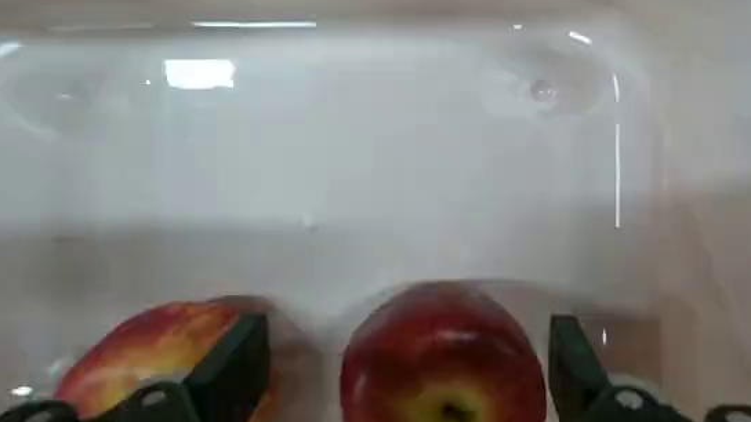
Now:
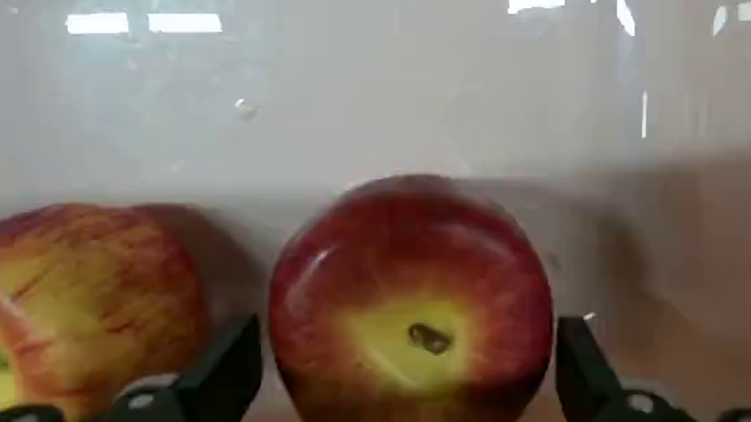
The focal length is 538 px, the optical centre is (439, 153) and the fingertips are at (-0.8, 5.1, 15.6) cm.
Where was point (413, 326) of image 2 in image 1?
[446, 409]
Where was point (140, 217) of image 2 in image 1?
[231, 311]
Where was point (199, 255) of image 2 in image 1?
[271, 337]
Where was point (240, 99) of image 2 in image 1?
[307, 219]
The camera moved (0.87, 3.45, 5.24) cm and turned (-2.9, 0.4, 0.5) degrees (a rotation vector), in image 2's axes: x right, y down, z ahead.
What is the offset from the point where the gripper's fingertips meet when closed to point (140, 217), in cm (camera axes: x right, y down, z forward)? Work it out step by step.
In image 1: (231, 311)
Lens distortion: small
With the camera's turn undone = (231, 311) rotated by (2.9, -0.4, -0.5) degrees = (231, 284)
Parallax in x = 231 - 140 = 91 px
Pixels from centre = 231 - 439 = -208 px
Depth = (focal length * move right - pixels from centre * move ahead) / parallax = (538 * 0.87 - (-208) * 5.24) / 91 = (468.06 - (-1089.92)) / 91 = 1557.98 / 91 = 17.1 cm
Right of the camera = (x - centre x) * depth / focal length = (140 - 439) * 17.1 / 538 = -9.5 cm
Down from the camera = (y - centre y) * depth / focal length = (217 - 153) * 17.1 / 538 = 2.0 cm
From the fingertips = (right, down, depth) - fingertips = (-9.5, 2.0, 17.1) - (-0.8, 5.1, 15.6) = (-8.7, -3.1, 1.5) cm
If I closed now, would that point be between the fingertips? no
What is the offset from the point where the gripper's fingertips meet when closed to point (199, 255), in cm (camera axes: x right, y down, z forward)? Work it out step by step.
In image 1: (271, 337)
Lens distortion: small
With the camera's turn undone = (271, 337) rotated by (2.9, -0.4, -0.5) degrees = (271, 309)
Parallax in x = 271 - 199 = 72 px
Pixels from centre = 271 - 439 = -168 px
Depth = (focal length * move right - pixels from centre * move ahead) / parallax = (538 * 0.87 - (-168) * 5.24) / 72 = (468.06 - (-880.32)) / 72 = 1348.38 / 72 = 18.7 cm
Right of the camera = (x - centre x) * depth / focal length = (199 - 439) * 18.7 / 538 = -8.3 cm
Down from the camera = (y - centre y) * depth / focal length = (255 - 153) * 18.7 / 538 = 3.5 cm
From the fingertips = (right, down, depth) - fingertips = (-8.3, 3.5, 18.7) - (-0.8, 5.1, 15.6) = (-7.5, -1.6, 3.1) cm
If I closed now, would that point be between the fingertips? no
